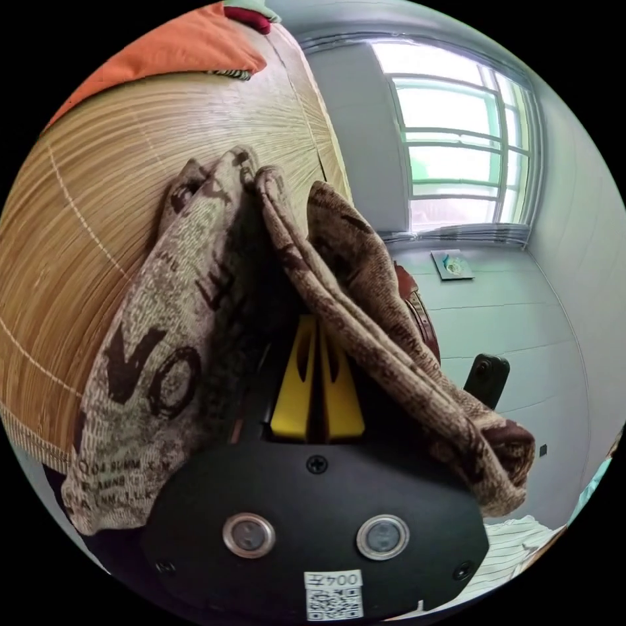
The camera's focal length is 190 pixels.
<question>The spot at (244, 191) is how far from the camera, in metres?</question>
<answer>0.156 m</answer>
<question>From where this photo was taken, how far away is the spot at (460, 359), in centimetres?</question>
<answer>161.0 cm</answer>
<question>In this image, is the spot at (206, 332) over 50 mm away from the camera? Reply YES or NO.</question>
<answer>YES</answer>
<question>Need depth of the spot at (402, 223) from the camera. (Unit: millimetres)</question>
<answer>2514 mm</answer>
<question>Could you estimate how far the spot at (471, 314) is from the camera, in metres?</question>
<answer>1.829 m</answer>
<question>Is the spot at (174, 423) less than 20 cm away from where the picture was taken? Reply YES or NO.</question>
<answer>YES</answer>
